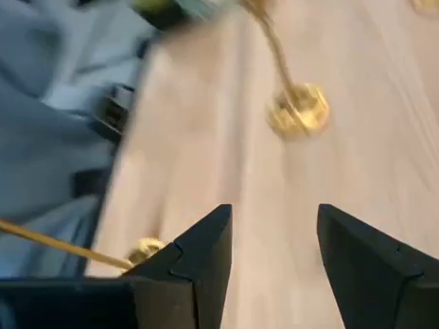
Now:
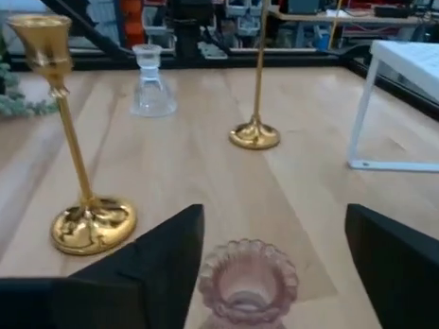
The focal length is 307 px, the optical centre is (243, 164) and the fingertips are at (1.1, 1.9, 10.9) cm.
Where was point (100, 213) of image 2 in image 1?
[301, 104]
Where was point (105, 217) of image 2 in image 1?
[305, 107]
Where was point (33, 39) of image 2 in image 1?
out of view
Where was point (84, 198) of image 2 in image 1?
[286, 91]
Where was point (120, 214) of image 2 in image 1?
[314, 103]
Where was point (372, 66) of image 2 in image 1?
out of view
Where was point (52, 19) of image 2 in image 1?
out of view
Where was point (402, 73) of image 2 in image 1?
out of view
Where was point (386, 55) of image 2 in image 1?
out of view
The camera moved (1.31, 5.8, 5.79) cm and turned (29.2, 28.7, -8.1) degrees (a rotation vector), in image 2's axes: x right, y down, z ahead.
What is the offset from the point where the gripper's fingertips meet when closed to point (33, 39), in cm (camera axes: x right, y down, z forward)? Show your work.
Same point in image 1: out of view, so can't triangulate
Depth: about 17.1 cm
Right of the camera: about -11.9 cm
Down from the camera: about -7.1 cm
Offset = (right, down, depth) - fingertips = (-11.9, -7.1, 17.1) - (1.1, 1.9, 10.9) = (-13.0, -9.0, 6.2) cm
Is that point where the fingertips would close? no
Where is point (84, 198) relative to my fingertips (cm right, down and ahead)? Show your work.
Same point in image 1: (286, 91)
Lens distortion: small
Without the rotation = (286, 91) rotated by (-29.2, -28.7, 8.1) degrees = (122, 250)
Parallax in y = 250 - 198 = 52 px
Pixels from centre = 250 - 164 = 86 px
Depth = (focal length * move down - pixels from centre * move ahead) / parallax = (307 * 5.8 - 86 * 5.79) / 52 = (1780.6 - 497.94) / 52 = 1282.66 / 52 = 24.7 cm
Right of the camera: about -13.0 cm
Down from the camera: about 2.7 cm
Offset = (right, down, depth) - fingertips = (-13.0, 2.7, 24.7) - (1.1, 1.9, 10.9) = (-14.1, 0.8, 13.8) cm
Is that point where the fingertips would close? no
